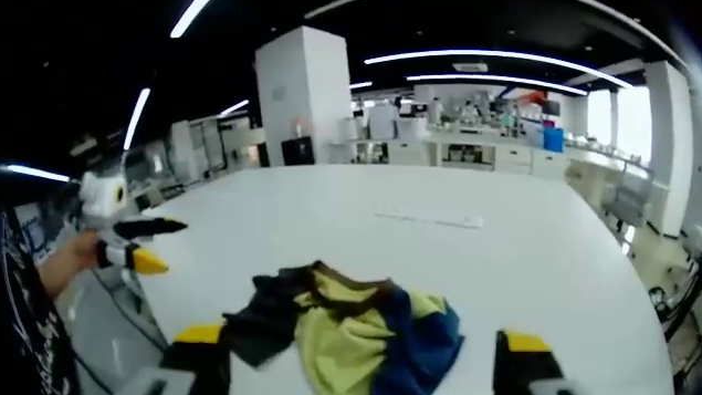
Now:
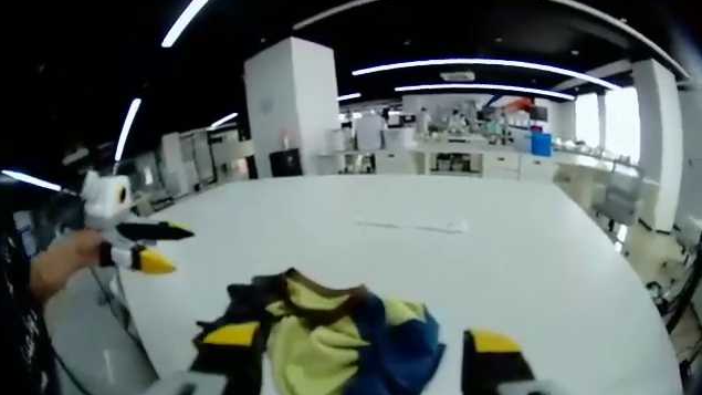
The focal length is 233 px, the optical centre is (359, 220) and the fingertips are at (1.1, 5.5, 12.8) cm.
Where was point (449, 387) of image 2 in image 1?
[468, 376]
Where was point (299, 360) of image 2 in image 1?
[328, 349]
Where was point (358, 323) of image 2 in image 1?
[385, 315]
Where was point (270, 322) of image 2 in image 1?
[297, 313]
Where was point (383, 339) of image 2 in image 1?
[409, 330]
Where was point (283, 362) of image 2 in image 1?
[313, 352]
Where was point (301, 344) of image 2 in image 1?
[330, 335]
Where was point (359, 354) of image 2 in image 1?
[386, 344]
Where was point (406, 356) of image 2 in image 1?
[429, 347]
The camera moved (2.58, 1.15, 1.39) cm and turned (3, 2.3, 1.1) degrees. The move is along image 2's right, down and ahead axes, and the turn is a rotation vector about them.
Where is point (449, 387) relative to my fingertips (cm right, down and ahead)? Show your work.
In image 1: (468, 376)
Lens distortion: too large to triangulate
Estimated depth ≈ 18.6 cm
Right of the camera ≈ 9.5 cm
Down from the camera ≈ 17.7 cm
From the fingertips = (right, down, depth) - fingertips = (9.5, 17.7, 18.6) - (1.1, 5.5, 12.8) = (8.4, 12.2, 5.8) cm
Between the fingers? no
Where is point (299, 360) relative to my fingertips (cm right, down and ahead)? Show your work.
In image 1: (328, 349)
Lens distortion: too large to triangulate
Estimated depth ≈ 22.1 cm
Right of the camera ≈ -6.8 cm
Down from the camera ≈ 15.7 cm
From the fingertips = (right, down, depth) - fingertips = (-6.8, 15.7, 22.1) - (1.1, 5.5, 12.8) = (-7.9, 10.2, 9.3) cm
Between the fingers? no
